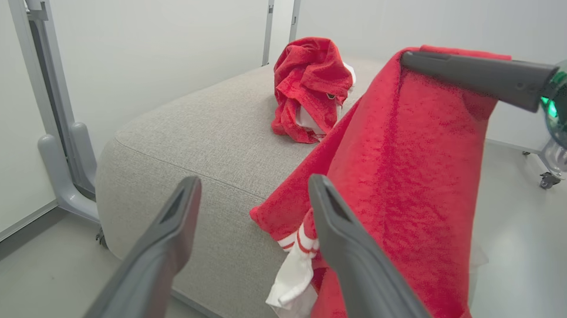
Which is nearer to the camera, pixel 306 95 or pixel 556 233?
pixel 306 95

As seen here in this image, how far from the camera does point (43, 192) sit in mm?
608

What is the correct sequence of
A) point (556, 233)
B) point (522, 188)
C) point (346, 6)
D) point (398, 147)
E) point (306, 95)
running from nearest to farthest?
point (398, 147) → point (306, 95) → point (556, 233) → point (522, 188) → point (346, 6)

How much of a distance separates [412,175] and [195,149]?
0.29m

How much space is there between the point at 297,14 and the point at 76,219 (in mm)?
1231

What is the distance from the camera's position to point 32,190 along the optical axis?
58.2 cm

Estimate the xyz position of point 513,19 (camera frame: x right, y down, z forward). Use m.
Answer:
(0.854, -0.519, 1.089)

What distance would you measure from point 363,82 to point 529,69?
549 millimetres

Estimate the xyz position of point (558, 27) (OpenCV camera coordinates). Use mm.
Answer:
(995, -476, 1056)

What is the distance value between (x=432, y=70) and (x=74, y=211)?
30.36 inches

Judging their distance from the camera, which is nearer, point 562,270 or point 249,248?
point 249,248

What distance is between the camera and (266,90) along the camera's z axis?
1.920ft

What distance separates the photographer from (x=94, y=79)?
658mm

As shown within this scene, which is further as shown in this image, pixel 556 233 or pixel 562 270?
pixel 556 233

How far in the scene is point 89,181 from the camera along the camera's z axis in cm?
69.4

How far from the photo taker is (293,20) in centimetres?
138.2

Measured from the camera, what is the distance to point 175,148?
39.6 centimetres

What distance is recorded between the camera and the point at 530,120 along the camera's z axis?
4.238 ft

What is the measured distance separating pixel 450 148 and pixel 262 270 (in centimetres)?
25.2

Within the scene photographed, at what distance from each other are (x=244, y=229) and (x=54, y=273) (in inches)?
20.47

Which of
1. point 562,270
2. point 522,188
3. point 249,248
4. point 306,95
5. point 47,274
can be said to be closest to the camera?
point 249,248

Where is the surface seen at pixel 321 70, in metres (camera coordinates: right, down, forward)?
(0.048, -0.113, 0.369)

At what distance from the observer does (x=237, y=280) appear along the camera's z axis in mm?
371
